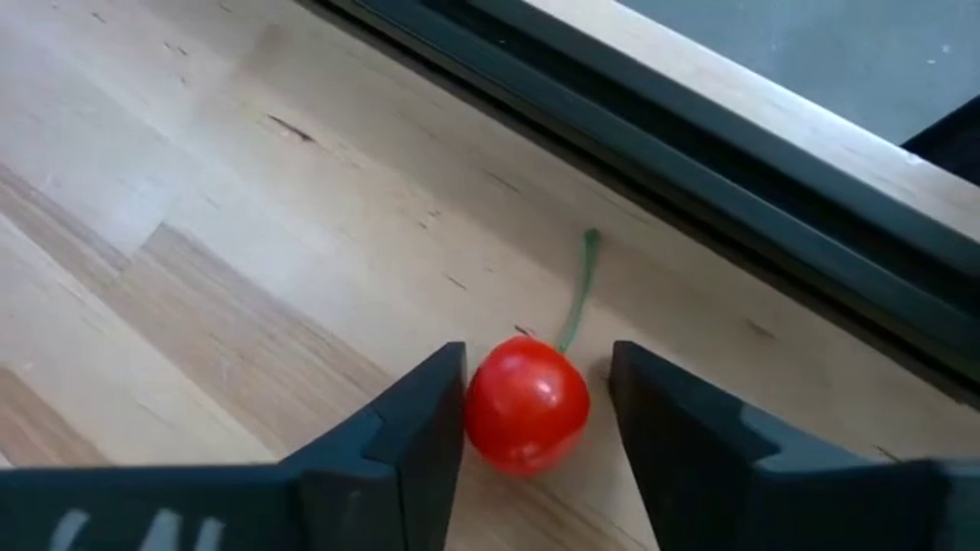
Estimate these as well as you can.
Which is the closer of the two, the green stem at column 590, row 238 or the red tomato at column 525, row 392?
The red tomato.
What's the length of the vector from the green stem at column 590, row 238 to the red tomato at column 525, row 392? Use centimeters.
Approximately 4.3 cm.
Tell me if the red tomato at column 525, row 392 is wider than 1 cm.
Yes.
